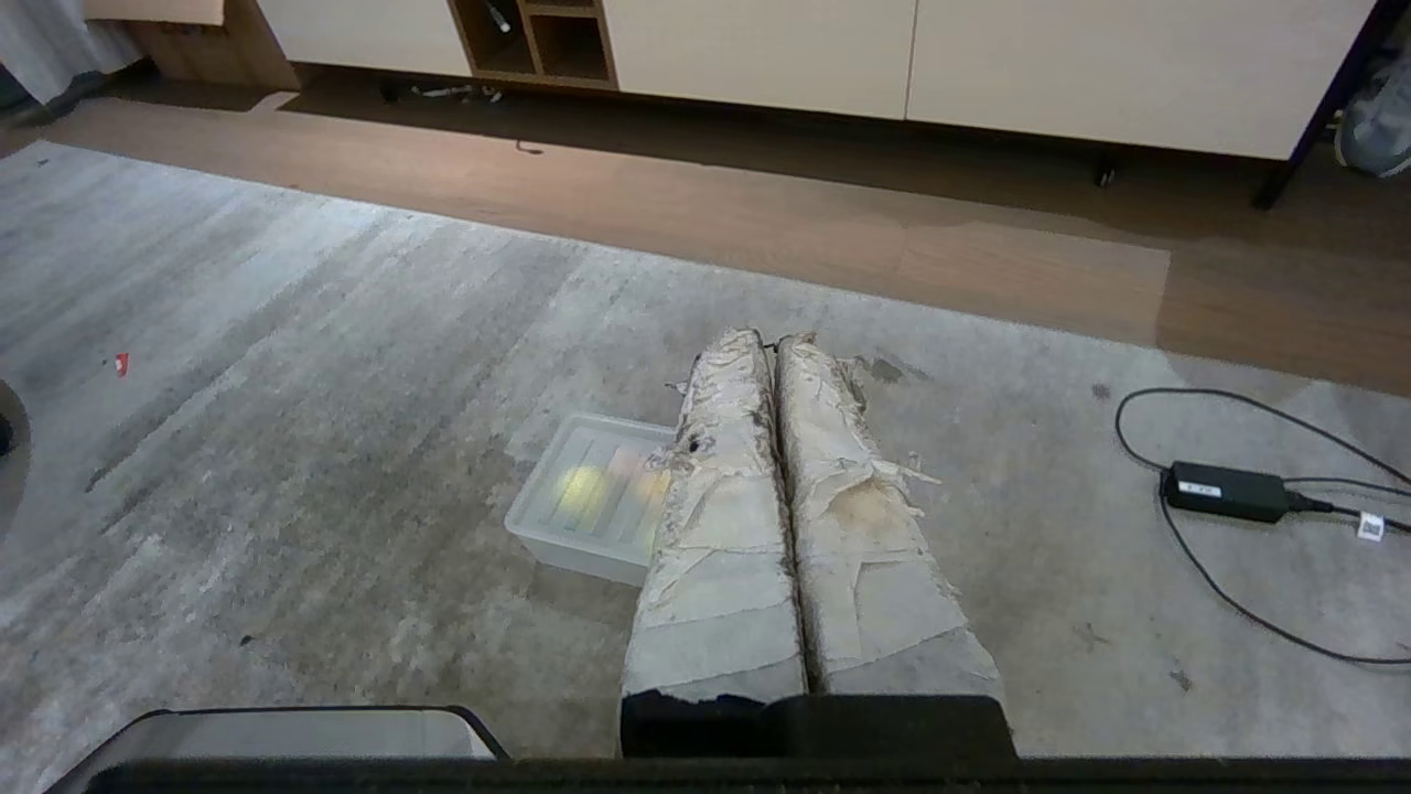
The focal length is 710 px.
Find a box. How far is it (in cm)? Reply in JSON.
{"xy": [573, 549], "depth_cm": 74.6}
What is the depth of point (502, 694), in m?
0.727
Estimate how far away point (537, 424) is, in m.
0.975
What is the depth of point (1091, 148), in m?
1.289
